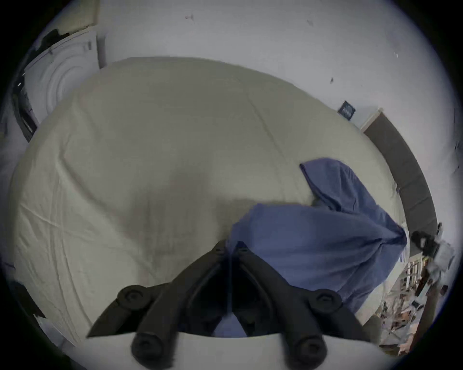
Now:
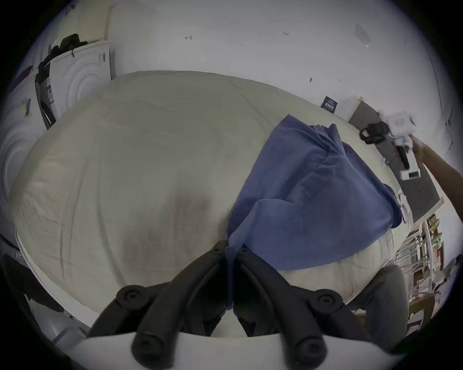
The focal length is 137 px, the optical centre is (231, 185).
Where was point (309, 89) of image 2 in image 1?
[328, 91]
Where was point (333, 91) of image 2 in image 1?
[353, 97]
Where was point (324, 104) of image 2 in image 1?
[342, 109]
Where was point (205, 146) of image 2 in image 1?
[173, 240]
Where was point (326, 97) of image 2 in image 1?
[345, 102]
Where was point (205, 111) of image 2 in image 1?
[182, 148]
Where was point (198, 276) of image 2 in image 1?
on the gripper
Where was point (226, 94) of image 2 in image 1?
[224, 101]
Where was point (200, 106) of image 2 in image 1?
[179, 133]
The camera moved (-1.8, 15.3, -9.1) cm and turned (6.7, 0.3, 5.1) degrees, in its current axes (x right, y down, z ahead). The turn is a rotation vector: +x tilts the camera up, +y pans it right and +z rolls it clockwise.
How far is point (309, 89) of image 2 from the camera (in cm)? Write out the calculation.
Same point in image 1: (328, 91)
Lens distortion: too large to triangulate
Depth: about 84.6 cm
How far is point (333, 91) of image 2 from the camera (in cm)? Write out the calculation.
Same point in image 1: (353, 97)
Lens distortion: too large to triangulate
Depth: about 82.0 cm
